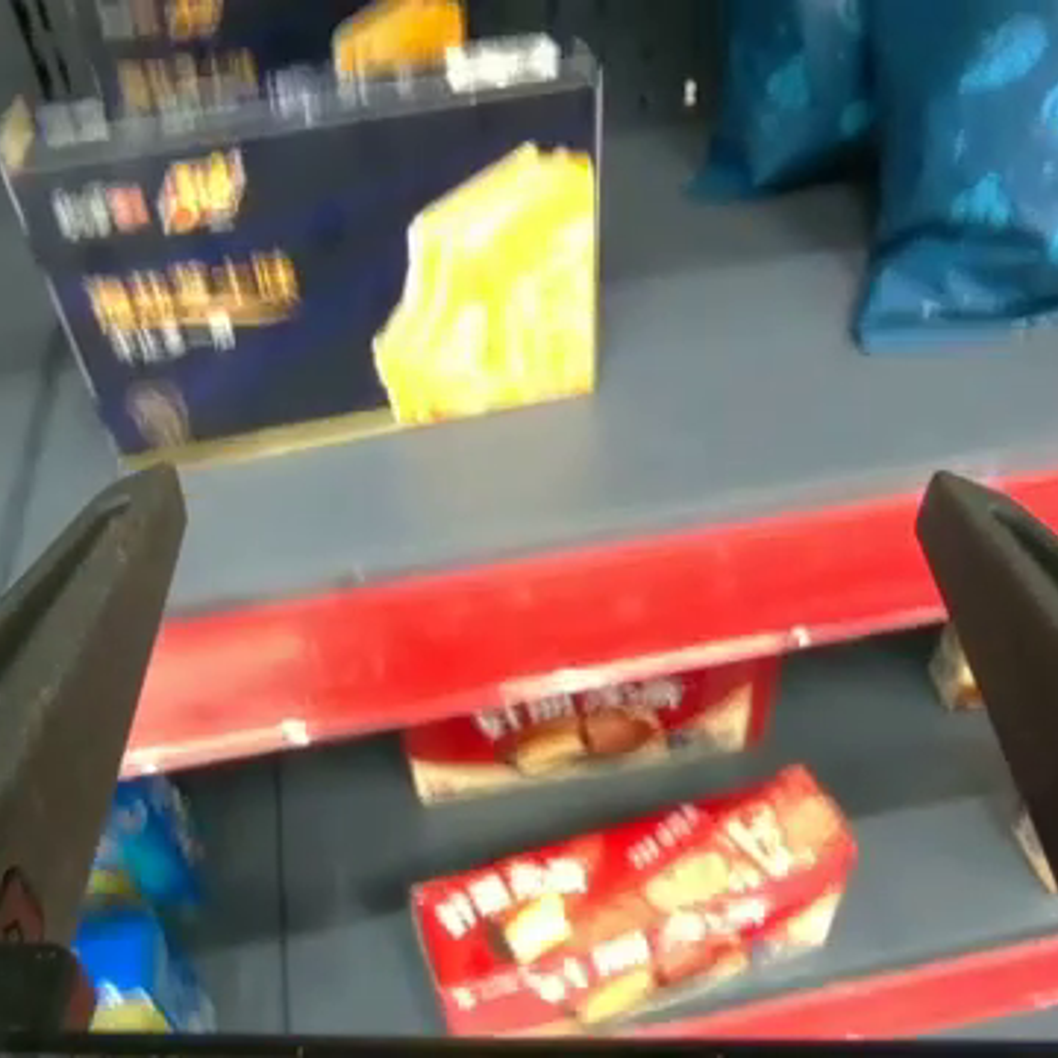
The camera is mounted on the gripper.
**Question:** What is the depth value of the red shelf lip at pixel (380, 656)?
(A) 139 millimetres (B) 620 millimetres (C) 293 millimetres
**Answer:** (C)

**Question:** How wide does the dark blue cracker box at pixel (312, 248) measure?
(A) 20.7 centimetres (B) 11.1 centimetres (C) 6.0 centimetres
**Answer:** (B)

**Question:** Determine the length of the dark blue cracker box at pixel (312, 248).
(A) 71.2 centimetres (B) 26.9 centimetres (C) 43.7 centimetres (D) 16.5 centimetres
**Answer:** (D)

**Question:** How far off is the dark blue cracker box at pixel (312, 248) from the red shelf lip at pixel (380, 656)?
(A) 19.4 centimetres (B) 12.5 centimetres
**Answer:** (B)

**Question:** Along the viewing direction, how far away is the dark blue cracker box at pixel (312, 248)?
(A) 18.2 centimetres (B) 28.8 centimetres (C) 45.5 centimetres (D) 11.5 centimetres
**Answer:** (B)

